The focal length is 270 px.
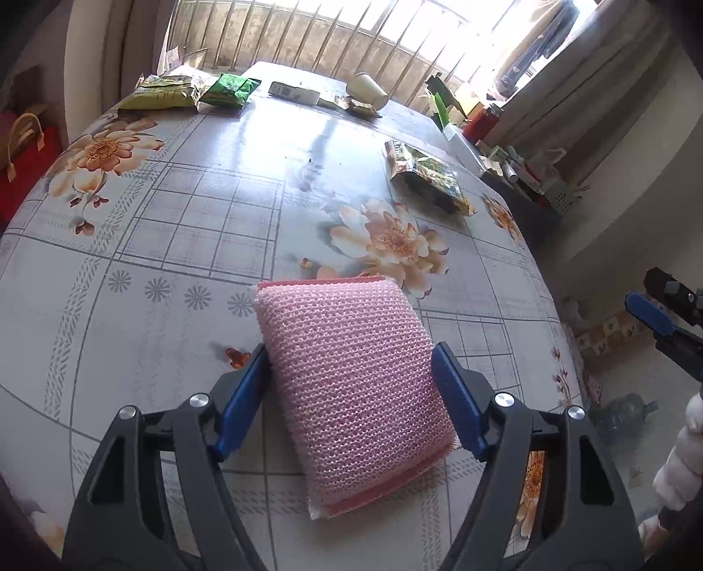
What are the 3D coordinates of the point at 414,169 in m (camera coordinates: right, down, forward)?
(0.064, -0.115, 0.260)

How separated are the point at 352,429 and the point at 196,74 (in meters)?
0.44

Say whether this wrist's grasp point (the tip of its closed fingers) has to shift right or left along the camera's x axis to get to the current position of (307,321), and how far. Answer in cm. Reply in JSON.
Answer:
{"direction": "left", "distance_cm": 1.8}

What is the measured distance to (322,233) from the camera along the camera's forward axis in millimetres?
183

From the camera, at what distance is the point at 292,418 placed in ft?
0.30

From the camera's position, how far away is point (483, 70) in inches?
51.27

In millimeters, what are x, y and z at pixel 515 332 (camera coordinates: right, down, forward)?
(152, 49, 216)

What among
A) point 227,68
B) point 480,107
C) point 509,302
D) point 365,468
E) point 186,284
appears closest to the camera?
point 365,468

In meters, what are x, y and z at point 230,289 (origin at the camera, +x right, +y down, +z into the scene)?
(-0.065, 0.005, 0.134)

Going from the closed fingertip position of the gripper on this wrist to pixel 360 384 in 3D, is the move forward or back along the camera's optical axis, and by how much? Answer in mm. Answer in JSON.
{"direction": "back", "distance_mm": 28}

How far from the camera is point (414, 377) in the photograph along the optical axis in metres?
0.11

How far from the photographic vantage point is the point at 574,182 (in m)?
0.83

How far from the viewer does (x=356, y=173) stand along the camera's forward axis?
24.6 centimetres

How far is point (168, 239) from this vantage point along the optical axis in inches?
5.15

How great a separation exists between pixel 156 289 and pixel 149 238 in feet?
0.12

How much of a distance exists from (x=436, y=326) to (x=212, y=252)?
15.2 centimetres

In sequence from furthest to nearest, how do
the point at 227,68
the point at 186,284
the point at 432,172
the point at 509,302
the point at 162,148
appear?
the point at 227,68 > the point at 432,172 > the point at 509,302 > the point at 162,148 > the point at 186,284

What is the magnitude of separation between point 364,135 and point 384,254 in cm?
20.1

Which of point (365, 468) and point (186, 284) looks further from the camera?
point (186, 284)

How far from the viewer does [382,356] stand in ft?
0.37

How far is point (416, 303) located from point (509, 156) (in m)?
0.98

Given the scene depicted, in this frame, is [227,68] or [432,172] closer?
[432,172]

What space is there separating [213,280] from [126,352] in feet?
0.20

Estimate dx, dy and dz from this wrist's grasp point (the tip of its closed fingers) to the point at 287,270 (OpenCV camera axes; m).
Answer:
(-0.038, -0.040, 0.025)

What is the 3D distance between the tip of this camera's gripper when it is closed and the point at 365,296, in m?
0.03

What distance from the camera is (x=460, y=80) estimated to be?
4.784 feet

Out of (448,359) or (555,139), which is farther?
(555,139)
